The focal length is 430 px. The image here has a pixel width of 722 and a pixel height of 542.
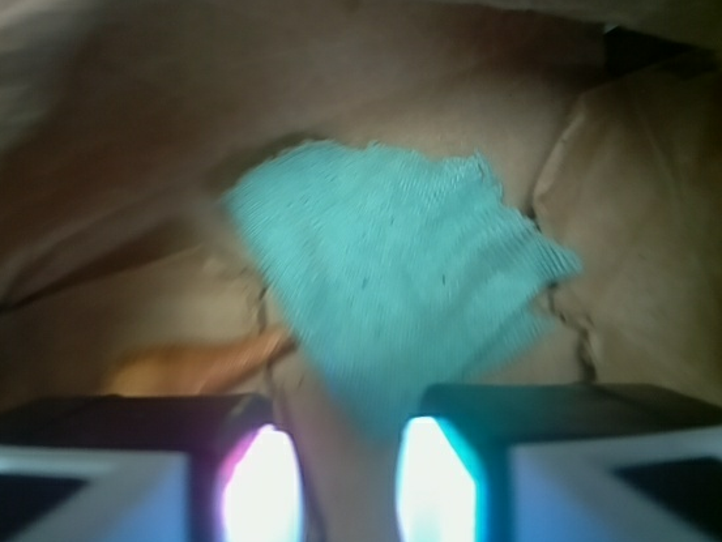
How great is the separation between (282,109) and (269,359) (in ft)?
0.28

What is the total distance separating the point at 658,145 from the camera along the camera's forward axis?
148 mm

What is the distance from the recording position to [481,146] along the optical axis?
0.15 meters

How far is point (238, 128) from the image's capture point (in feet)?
0.46

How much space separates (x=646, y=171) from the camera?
0.15 metres

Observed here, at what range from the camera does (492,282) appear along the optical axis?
5.73 inches

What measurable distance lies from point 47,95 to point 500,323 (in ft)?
0.45

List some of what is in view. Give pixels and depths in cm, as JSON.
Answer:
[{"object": "blue cloth", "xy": [398, 268], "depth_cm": 14.6}]

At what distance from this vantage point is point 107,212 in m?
0.14

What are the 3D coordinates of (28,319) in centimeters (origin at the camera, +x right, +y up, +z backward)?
(-12.4, -1.8, -14.6)

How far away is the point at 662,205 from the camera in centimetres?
15.1

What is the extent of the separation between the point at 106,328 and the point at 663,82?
21.2 centimetres

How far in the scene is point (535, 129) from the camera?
15.1 centimetres

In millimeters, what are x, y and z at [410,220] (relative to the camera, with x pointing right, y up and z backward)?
(17, 17, -147)

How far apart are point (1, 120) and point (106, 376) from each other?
0.375 feet
